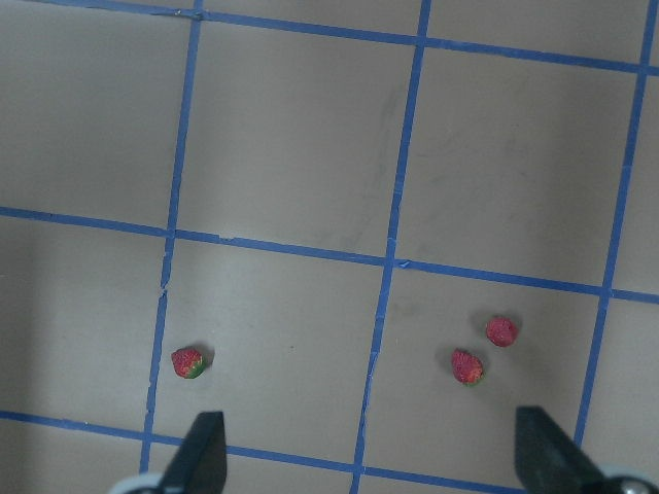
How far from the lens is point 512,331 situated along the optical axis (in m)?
0.496

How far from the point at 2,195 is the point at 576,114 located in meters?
0.632

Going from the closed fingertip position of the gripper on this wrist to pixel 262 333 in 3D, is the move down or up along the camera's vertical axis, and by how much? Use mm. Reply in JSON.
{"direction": "down", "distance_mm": 37}

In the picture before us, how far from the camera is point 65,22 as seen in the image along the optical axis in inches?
20.37

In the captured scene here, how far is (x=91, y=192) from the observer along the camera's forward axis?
52.8cm

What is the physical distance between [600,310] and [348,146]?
0.325 metres

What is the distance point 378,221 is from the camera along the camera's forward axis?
519mm

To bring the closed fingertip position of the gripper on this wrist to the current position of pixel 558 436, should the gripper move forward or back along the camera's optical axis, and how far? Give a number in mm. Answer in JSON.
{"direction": "back", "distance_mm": 36}

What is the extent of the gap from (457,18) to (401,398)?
41.4 cm

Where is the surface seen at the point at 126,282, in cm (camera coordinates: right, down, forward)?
(-22.8, 3.8, 53.3)

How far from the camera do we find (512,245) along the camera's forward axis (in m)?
0.515

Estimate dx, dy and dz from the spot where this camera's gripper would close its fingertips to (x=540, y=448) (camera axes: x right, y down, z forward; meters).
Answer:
(0.044, -0.004, -0.033)

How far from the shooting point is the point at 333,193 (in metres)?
0.518

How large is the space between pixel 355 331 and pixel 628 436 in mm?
322

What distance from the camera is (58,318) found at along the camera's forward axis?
1.767ft

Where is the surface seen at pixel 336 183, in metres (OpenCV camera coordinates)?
(0.006, -0.071, 0.517)

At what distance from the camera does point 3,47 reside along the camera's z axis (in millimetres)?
522

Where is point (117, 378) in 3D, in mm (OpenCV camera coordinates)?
(-241, 147, 541)

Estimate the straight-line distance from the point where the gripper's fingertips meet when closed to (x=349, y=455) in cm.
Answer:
41.5

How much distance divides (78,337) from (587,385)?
56.9 centimetres

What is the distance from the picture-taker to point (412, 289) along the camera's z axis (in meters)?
0.522

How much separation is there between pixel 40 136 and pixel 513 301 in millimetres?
550
